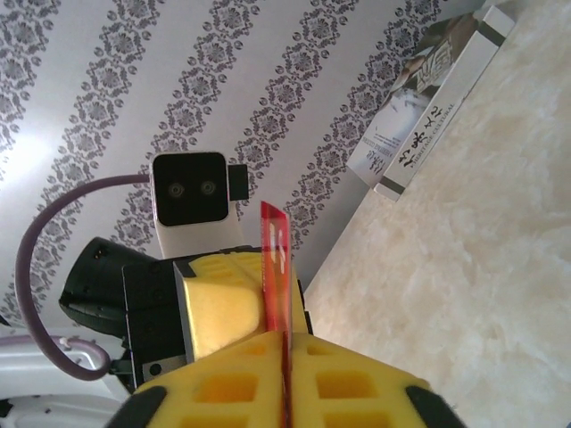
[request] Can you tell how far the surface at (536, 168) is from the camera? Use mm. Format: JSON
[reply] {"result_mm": 313}
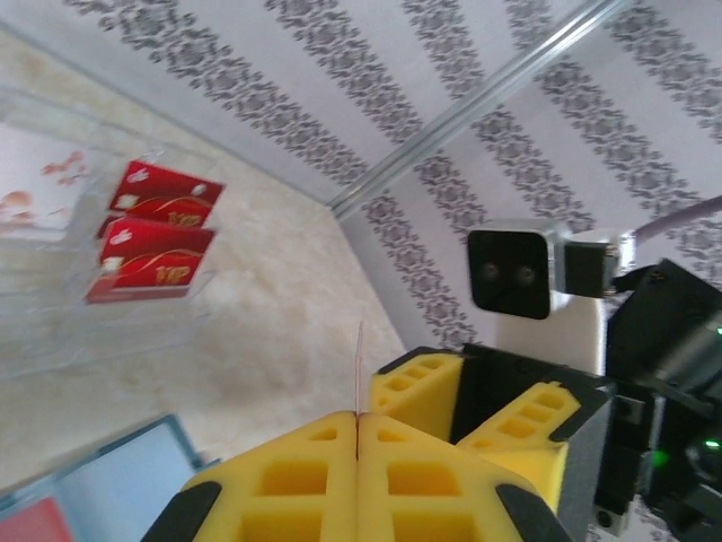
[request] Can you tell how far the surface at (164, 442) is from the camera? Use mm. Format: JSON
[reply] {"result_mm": 264}
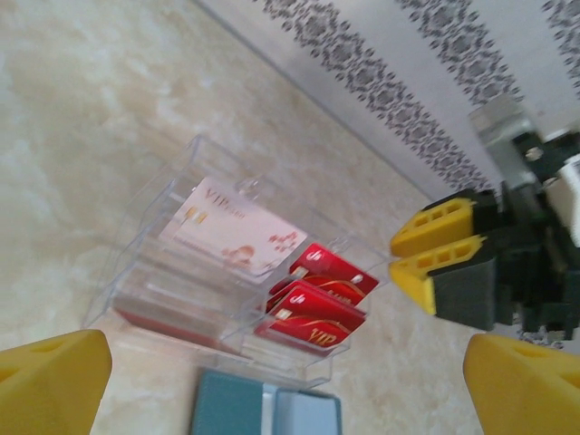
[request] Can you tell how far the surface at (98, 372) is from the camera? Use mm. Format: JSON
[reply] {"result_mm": 90}
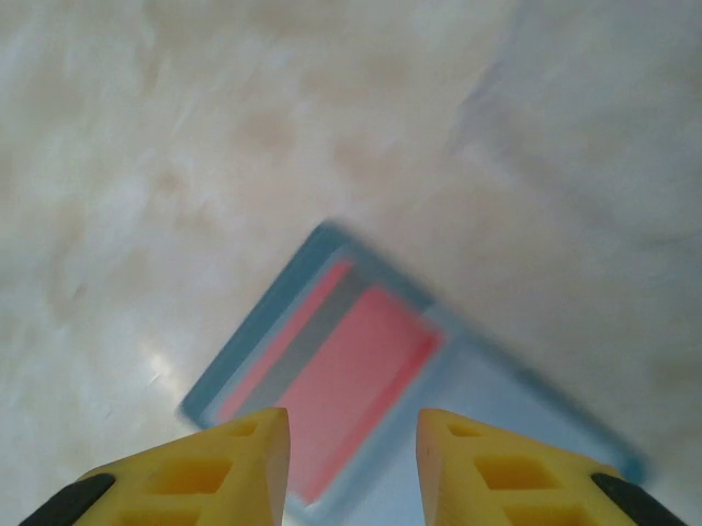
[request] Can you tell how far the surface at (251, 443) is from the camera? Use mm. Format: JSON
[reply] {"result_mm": 73}
